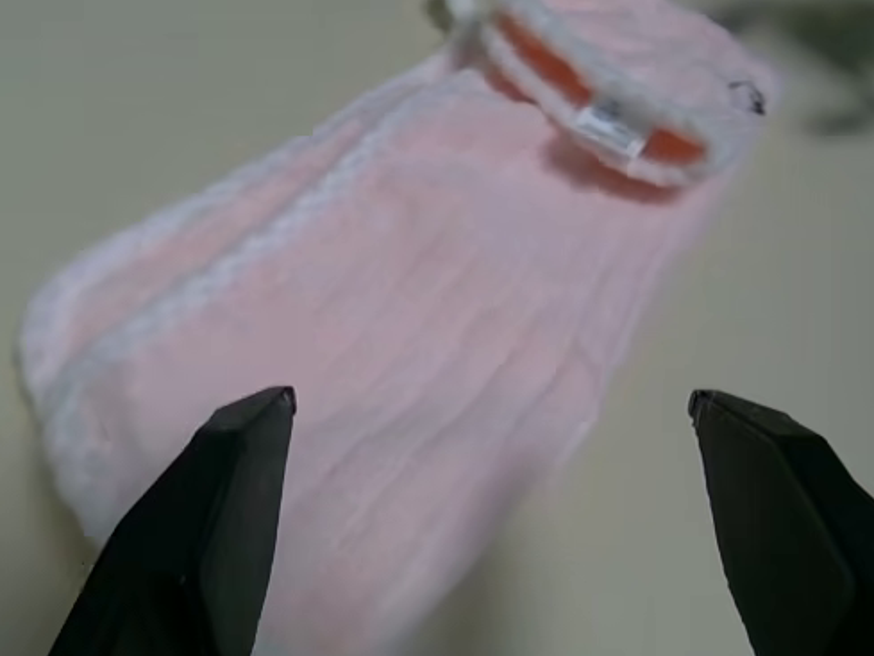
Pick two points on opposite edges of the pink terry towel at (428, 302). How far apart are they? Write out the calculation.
Physical size ≈ 13.3 cm
Endpoints: (276, 152), (575, 447)
Size in the image = √((575 - 276)² + (447 - 152)²) = 420 px
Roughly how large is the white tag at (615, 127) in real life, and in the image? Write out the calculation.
Physical size ≈ 2.6 cm
Endpoints: (582, 109), (646, 144)
Size in the image = √((646 - 582)² + (144 - 109)²) = 73 px
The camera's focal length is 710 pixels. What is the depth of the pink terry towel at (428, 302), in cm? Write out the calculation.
Distance from the camera = focal length · physical size / size in the image = 710 · 13.3 / 420 = 22.5 cm
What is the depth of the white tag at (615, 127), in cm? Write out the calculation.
Distance from the camera = focal length · physical size / size in the image = 710 · 2.6 / 73 = 25.3 cm
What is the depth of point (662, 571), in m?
0.192
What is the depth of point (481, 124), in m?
0.253
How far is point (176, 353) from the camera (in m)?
0.180
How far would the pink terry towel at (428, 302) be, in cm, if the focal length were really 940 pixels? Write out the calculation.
Distance from the camera = focal length · physical size / size in the image = 940 · 13.3 / 420 = 29.8 cm
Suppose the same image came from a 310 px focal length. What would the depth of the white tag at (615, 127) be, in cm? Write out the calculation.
Distance from the camera = focal length · physical size / size in the image = 310 · 2.6 / 73 = 11.0 cm
